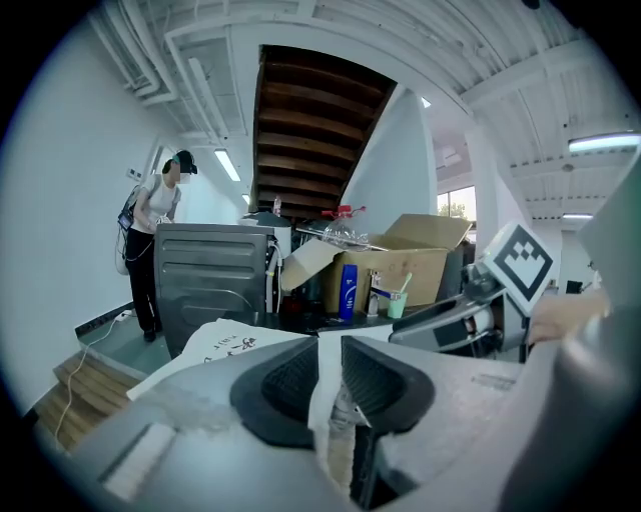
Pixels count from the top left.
Say the depth of point <251, 279>. I need it in mm. Reply in plain English. Answer: From the lens, point <251, 279> is about 556 millimetres away.
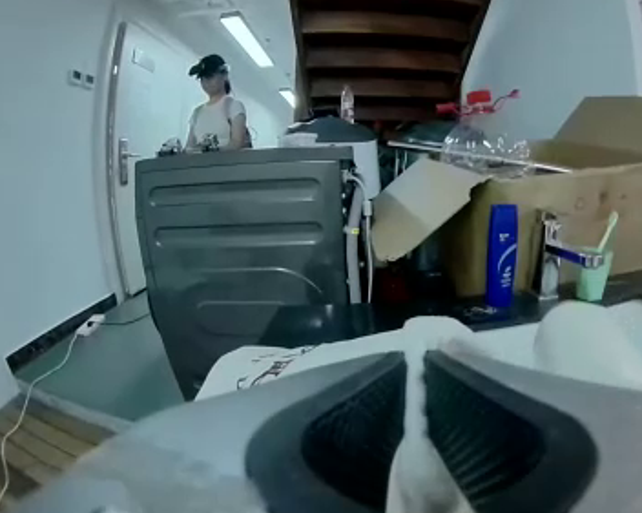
Say the depth of point <476, 174>. I need it in mm. Reply in plain English. Answer: From the lens, point <476, 174> is about 438 millimetres away.
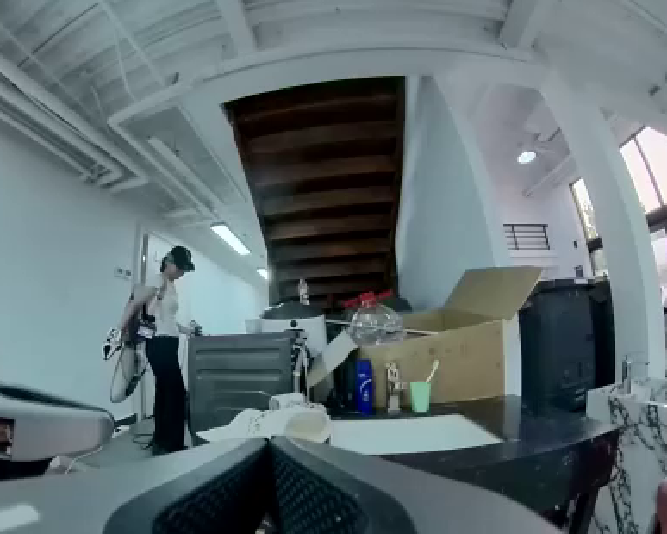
Say the depth of point <481, 453>. I need it in mm. Reply in plain English. Answer: From the lens, point <481, 453> is about 459 millimetres away.
